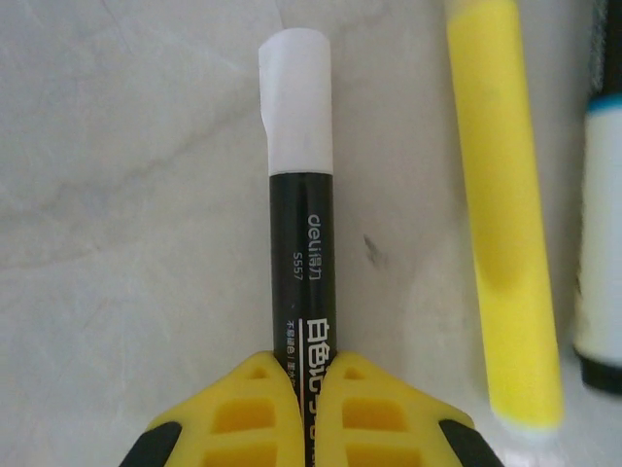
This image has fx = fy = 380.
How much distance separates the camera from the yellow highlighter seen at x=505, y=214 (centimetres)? 8.3 cm
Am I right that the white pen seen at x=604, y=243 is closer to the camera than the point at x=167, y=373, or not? yes
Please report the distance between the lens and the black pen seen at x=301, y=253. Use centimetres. 8.2 cm
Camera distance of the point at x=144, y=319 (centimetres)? 10.2 cm
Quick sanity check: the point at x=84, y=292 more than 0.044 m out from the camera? yes
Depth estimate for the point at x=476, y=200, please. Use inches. 3.4 in
